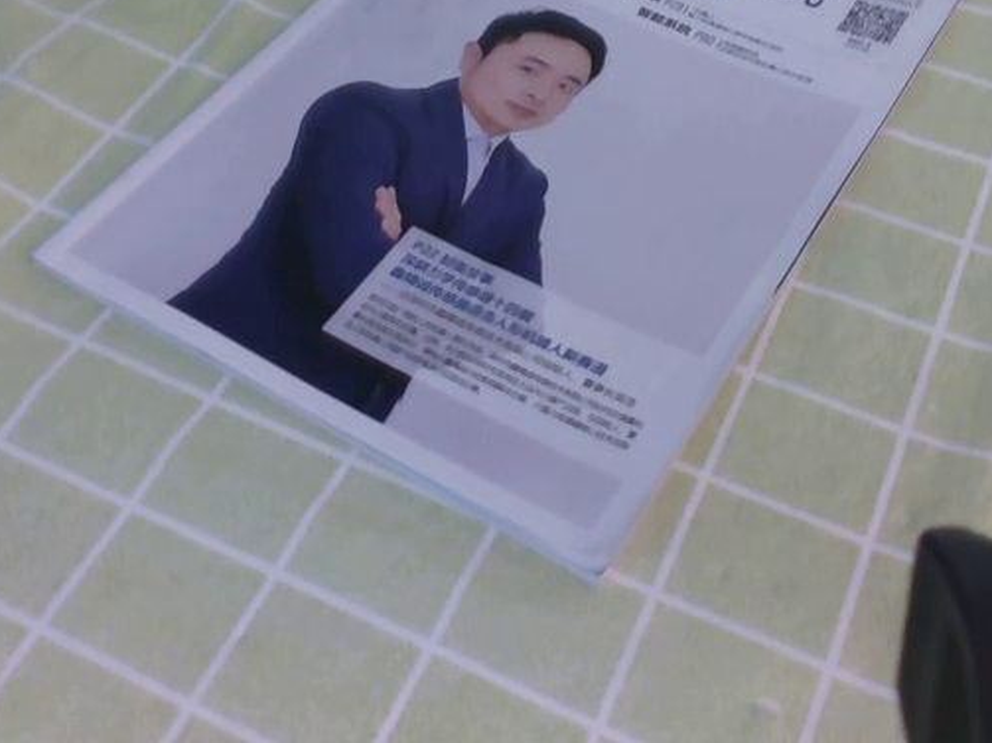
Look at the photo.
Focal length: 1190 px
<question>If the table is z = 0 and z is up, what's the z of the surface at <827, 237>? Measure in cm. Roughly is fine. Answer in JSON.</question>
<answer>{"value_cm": 0}</answer>
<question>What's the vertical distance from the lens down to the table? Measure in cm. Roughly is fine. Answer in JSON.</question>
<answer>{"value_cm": 32}</answer>
